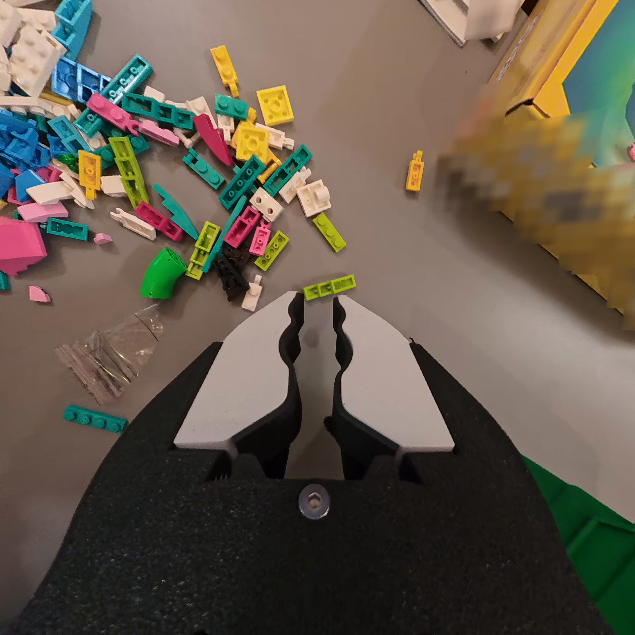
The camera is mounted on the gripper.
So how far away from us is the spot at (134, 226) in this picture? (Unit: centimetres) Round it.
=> 14 centimetres from the camera.
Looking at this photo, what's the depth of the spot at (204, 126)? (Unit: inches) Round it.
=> Approximately 5 inches.
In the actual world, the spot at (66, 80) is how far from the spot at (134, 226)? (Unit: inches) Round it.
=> Around 3 inches.
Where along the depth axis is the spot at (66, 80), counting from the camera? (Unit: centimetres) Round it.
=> I'd estimate 13 centimetres.
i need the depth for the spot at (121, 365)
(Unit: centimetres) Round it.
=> I'd say 16 centimetres.
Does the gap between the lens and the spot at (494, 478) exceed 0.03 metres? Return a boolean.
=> True
